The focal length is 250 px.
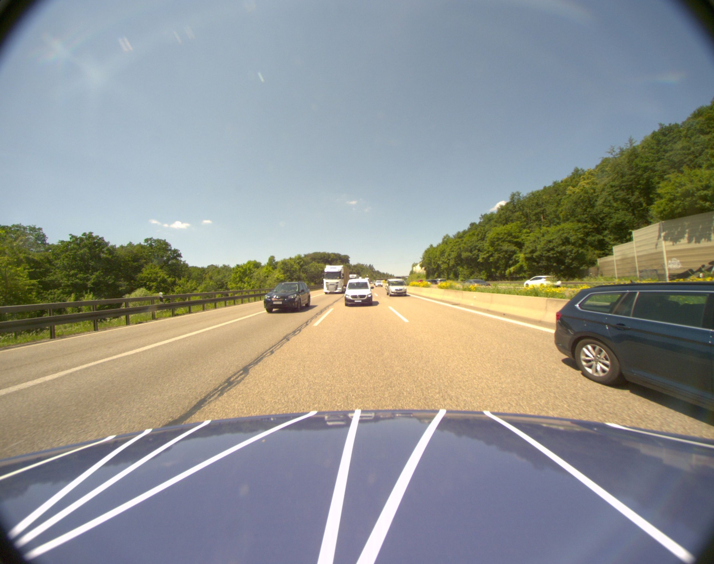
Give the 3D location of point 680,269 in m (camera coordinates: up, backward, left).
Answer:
(1.27, -20.91, -26.84)

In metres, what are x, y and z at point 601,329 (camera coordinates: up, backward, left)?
(-0.61, -3.47, -3.37)

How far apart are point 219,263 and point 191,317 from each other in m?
72.8

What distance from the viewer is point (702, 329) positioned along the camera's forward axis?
2519 millimetres

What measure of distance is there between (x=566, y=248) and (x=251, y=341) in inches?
1602

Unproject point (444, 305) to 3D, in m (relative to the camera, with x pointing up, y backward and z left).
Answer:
(-1.35, -16.22, -5.57)

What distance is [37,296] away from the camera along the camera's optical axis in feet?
46.4

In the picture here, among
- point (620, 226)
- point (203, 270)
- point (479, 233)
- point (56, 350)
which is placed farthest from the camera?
point (203, 270)

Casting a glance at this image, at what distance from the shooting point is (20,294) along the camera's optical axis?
1405cm

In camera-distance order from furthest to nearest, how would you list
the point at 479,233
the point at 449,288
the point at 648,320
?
the point at 479,233, the point at 449,288, the point at 648,320

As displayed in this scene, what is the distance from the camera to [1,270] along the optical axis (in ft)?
37.4

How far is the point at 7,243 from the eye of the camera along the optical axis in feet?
41.7

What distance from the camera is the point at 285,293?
13986 mm

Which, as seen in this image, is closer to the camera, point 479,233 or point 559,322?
point 559,322

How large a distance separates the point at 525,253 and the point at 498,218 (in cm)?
4338

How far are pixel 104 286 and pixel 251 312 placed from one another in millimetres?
58805

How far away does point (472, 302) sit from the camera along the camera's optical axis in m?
14.0

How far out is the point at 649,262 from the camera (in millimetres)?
23807

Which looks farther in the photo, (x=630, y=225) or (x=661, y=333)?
(x=630, y=225)

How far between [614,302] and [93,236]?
74444 millimetres

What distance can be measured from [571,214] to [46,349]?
222 ft

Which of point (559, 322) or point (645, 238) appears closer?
point (559, 322)

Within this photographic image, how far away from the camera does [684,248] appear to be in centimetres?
2056
